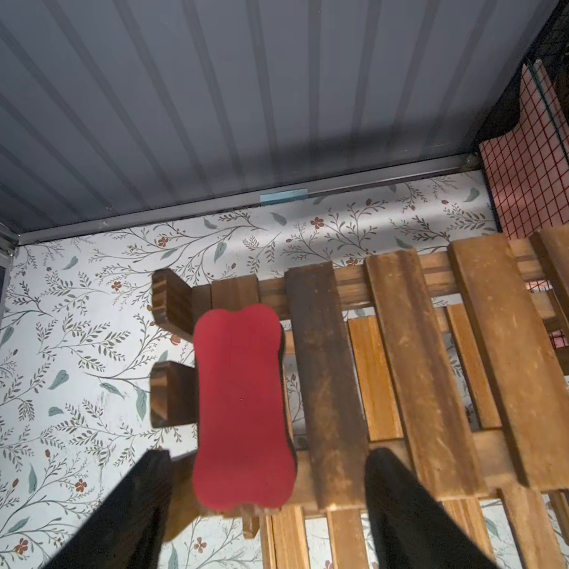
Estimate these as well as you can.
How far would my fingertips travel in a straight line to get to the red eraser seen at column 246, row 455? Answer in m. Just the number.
0.025
